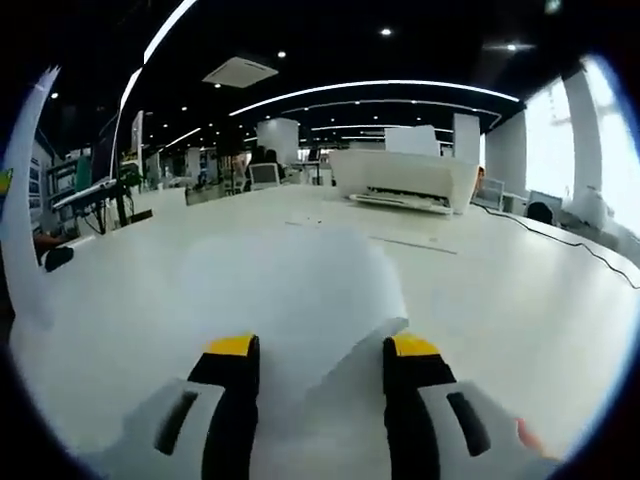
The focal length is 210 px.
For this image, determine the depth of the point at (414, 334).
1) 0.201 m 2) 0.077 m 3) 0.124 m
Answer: 3
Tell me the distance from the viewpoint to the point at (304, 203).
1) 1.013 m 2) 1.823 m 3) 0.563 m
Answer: 3
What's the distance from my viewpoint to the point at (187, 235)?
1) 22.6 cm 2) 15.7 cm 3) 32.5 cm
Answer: 3
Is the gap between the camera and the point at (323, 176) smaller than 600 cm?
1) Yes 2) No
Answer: 1
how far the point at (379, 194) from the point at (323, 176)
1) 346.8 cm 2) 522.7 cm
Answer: 1
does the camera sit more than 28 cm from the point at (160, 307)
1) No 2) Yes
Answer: 1
